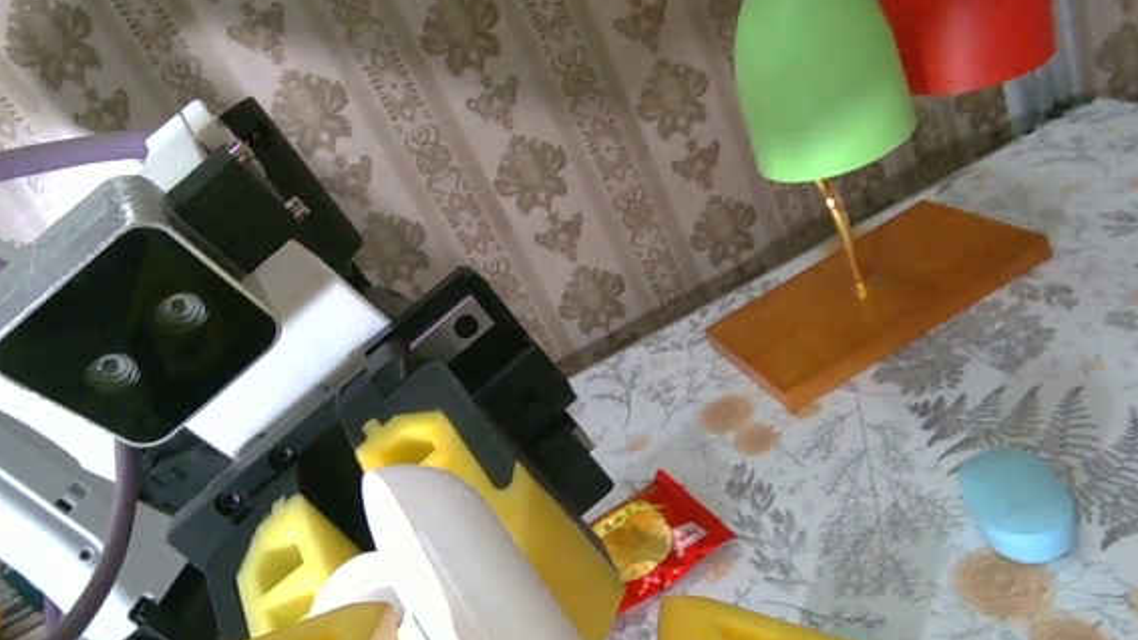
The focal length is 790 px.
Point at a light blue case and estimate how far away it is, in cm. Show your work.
Position in the image: (1020, 504)
Edges: (1001, 447), (1039, 564)
Apparent span = √((1039 - 1001)² + (564 - 447)²) = 123 px
Real span ≈ 5.9 cm
Distance = focal length × real span / apparent span = 790 × 5.9 / 123 = 37.9 cm
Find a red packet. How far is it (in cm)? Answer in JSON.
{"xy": [664, 536], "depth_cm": 46.7}
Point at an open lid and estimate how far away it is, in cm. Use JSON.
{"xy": [493, 620], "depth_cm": 9.4}
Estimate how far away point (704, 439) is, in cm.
54.7
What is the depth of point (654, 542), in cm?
46.6
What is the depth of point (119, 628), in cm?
39.2
